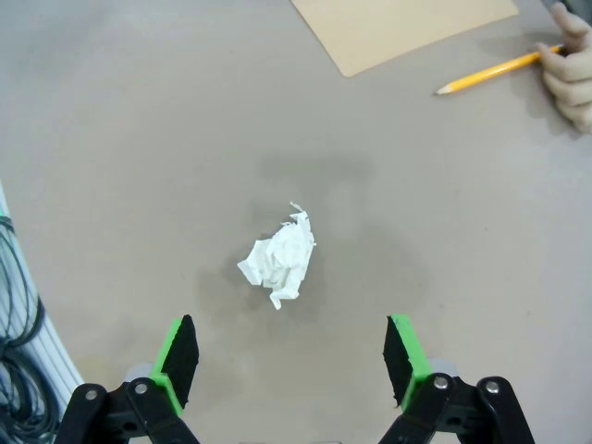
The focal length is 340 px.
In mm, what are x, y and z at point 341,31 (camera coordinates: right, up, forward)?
(36, 160, 235)

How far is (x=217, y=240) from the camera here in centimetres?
24.5

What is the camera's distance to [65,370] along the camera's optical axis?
40.5cm

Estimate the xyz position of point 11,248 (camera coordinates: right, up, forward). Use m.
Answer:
(-0.461, -0.027, 0.401)

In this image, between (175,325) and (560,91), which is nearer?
(175,325)

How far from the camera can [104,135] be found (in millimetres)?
247

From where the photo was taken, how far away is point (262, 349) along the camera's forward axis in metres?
0.245

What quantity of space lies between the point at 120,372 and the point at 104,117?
0.225 meters

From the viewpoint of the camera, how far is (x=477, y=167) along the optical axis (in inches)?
9.20

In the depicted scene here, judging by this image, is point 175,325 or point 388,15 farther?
point 388,15

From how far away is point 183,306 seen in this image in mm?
247

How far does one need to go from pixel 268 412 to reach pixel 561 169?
32.8 cm

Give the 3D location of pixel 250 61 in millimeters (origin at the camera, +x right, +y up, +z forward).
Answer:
(-37, 134, 240)

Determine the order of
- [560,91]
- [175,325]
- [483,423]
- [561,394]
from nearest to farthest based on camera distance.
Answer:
[483,423] < [175,325] < [560,91] < [561,394]

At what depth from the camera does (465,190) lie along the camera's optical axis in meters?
0.235

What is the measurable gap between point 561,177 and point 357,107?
0.634ft

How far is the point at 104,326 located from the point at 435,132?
0.315m

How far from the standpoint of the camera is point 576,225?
0.229 m

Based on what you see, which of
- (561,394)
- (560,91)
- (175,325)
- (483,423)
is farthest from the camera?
(561,394)

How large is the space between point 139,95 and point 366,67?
0.187 metres

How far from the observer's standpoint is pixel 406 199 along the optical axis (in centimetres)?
23.7

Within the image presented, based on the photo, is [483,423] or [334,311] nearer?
[483,423]

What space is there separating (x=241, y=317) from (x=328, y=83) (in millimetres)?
188
